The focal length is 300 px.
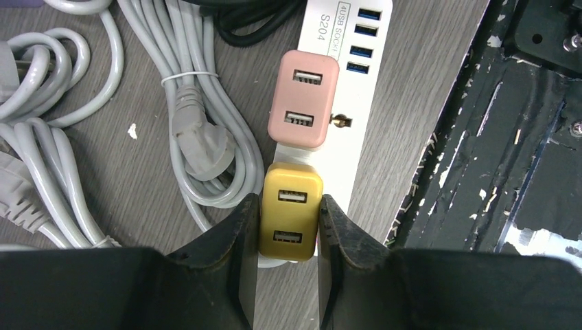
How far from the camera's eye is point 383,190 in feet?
0.662

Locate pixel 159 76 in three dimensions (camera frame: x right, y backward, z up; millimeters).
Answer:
(-90, -203, 62)

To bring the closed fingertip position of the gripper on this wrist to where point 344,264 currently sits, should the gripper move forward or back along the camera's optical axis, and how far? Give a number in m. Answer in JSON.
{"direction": "back", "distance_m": 0.086}

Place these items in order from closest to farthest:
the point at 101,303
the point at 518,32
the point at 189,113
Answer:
the point at 101,303 → the point at 189,113 → the point at 518,32

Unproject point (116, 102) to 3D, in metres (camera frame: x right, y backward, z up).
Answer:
(-0.121, -0.204, 0.045)

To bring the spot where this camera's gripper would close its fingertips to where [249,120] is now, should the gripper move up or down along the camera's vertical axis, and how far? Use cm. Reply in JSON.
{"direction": "up", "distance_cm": 4.9}

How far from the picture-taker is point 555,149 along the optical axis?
194 mm

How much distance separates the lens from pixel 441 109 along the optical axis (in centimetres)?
19.9

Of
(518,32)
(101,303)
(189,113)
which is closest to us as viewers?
(101,303)

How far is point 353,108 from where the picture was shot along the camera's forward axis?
0.559ft

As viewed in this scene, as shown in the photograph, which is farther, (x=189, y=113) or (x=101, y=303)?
(x=189, y=113)

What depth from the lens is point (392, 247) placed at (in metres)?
0.204

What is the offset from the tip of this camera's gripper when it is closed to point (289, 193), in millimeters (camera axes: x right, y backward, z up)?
(2, 20, 6)

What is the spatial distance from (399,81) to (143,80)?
0.573 feet

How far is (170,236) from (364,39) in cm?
17.8

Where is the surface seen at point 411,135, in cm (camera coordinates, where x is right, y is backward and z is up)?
(8.2, -20.0, 2.1)

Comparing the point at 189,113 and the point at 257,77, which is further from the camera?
the point at 257,77

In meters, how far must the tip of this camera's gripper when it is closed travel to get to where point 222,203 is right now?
0.053

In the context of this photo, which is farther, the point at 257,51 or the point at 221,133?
the point at 257,51

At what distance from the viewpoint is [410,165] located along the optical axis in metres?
0.201

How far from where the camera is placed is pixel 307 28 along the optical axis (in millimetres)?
169

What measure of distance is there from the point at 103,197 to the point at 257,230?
0.149 meters

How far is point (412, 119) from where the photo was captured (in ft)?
0.655

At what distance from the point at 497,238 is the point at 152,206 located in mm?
238

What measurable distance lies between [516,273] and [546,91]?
224 millimetres

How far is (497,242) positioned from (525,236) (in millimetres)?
18

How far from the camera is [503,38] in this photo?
19.6cm
